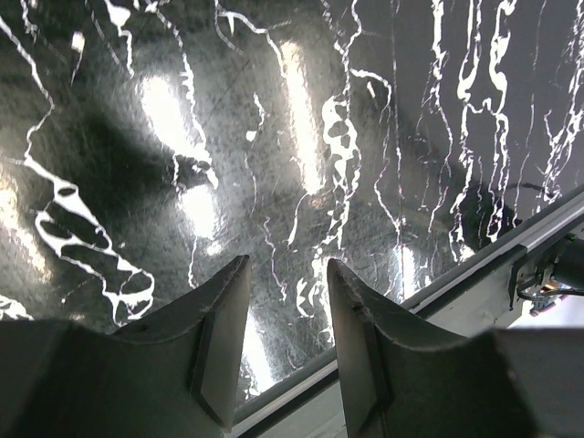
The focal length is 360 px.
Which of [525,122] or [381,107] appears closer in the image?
[381,107]

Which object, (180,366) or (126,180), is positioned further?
(126,180)

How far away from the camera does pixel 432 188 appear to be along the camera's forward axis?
303 mm

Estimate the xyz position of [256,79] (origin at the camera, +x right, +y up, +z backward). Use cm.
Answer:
(-2.0, 7.8, -19.4)

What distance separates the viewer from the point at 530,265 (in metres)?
0.437

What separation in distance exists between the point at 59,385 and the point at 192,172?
0.165 meters

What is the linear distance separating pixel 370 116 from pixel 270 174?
3.30 inches

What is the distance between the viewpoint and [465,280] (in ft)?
1.299

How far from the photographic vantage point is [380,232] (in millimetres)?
288

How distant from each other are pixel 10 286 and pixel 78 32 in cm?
12.0

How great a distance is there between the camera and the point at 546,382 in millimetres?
31

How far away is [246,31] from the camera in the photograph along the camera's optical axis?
183 millimetres

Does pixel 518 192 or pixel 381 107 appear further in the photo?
pixel 518 192

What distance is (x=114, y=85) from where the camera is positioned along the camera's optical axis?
161 millimetres

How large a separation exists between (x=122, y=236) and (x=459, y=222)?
11.62 inches

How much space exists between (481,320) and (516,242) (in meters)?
0.106

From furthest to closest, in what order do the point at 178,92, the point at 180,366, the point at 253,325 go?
the point at 253,325
the point at 178,92
the point at 180,366

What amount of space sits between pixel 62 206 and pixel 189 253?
0.225 feet

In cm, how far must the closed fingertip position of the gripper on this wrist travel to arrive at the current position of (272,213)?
8.4

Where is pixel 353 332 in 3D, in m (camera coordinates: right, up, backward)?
(0.016, -0.030, -0.097)

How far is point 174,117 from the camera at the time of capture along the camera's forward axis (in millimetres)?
179

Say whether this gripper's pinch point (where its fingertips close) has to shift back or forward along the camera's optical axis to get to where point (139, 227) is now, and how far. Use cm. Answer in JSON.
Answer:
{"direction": "forward", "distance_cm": 3.9}

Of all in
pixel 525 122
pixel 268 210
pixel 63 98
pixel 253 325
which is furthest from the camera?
pixel 525 122

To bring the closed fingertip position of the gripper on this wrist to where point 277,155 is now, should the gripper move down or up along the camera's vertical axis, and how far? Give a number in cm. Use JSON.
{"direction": "up", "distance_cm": 6.0}

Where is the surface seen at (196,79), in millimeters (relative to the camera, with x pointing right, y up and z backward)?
(-49, 72, -178)

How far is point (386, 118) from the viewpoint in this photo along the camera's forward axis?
0.251m

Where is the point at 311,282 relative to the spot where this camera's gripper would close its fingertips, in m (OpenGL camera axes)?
(0.016, -0.026, -0.118)
